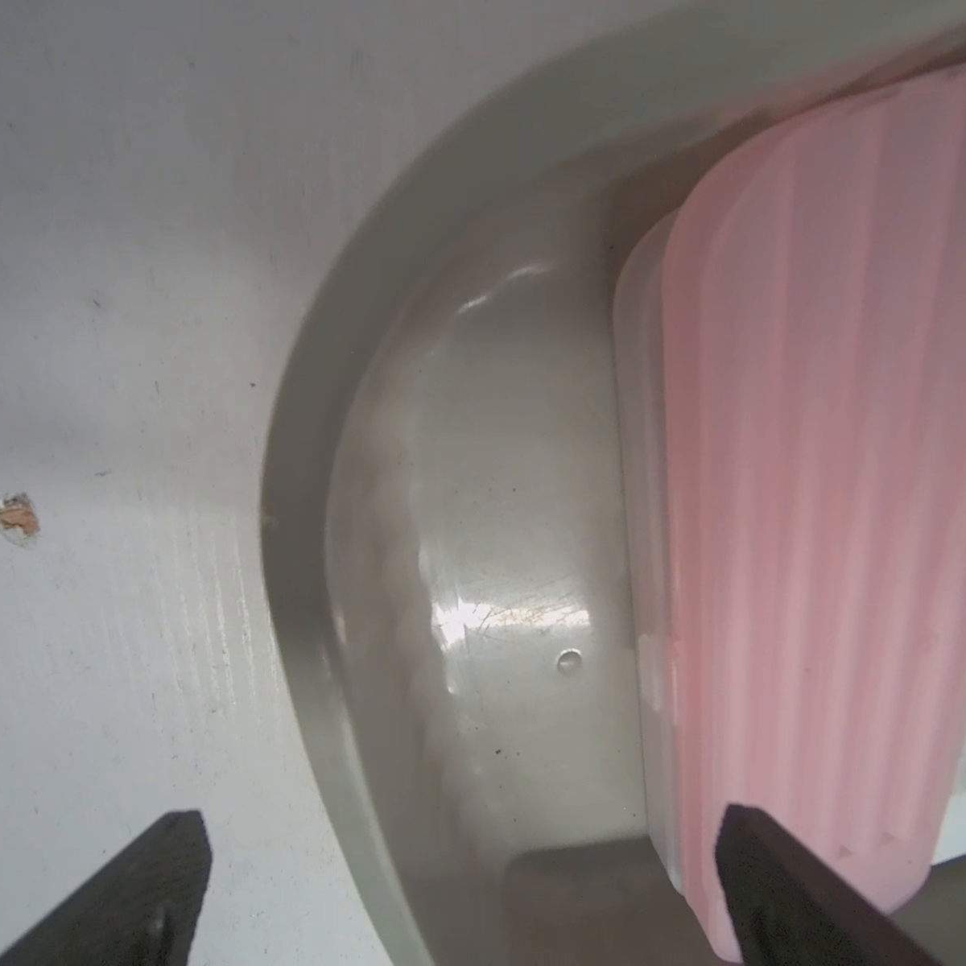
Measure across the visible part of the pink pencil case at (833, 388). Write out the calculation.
Actual size ≈ 20.5 cm
Endpoints: (695, 912), (915, 78)
Size in the image = √((915 - 695)² + (912 - 78)²) = 863 px
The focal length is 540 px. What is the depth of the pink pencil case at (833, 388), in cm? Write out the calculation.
Depth = focal length · actual size / size in the image = 540 · 20.5 / 863 = 12.8 cm
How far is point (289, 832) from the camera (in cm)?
18.1
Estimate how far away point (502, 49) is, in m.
0.110
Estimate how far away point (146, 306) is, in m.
0.118
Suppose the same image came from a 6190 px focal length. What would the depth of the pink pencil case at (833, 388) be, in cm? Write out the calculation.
Depth = focal length · actual size / size in the image = 6190 · 20.5 / 863 = 147.0 cm
